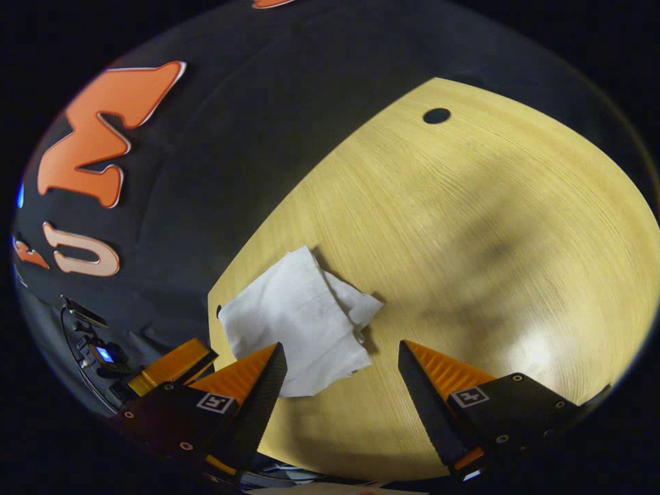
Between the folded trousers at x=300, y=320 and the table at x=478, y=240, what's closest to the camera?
table

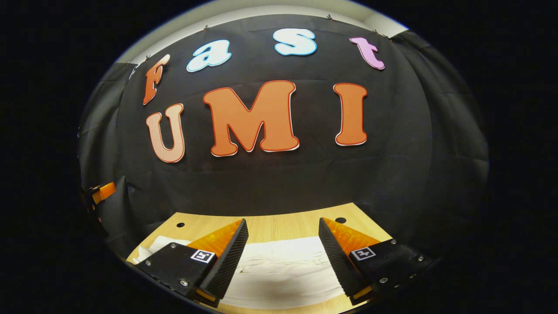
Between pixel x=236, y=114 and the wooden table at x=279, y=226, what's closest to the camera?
pixel x=236, y=114

